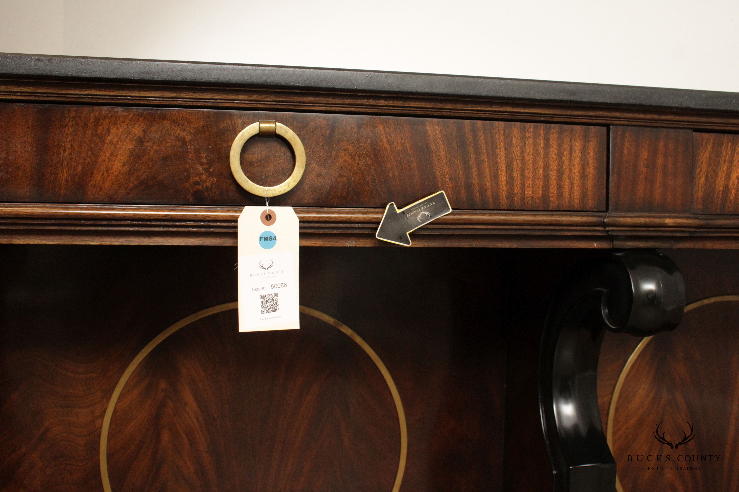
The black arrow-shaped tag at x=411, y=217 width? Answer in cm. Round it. ~4cm.
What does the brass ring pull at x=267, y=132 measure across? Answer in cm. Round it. ~7cm.
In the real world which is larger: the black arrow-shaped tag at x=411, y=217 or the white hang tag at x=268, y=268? The white hang tag.
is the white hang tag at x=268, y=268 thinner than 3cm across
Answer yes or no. No.
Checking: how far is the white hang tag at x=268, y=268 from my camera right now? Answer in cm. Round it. ~62cm.
